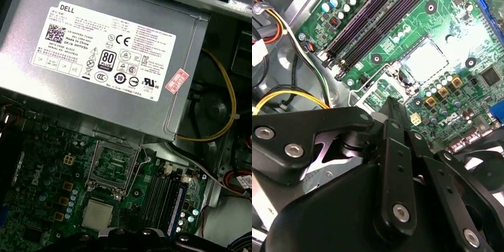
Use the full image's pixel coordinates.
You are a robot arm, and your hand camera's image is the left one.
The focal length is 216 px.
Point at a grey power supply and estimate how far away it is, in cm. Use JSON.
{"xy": [106, 48], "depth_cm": 12.7}
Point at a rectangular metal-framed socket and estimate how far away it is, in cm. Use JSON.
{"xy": [114, 165], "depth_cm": 26.3}
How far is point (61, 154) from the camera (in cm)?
26.2
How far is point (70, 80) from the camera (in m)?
0.125
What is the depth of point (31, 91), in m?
0.124
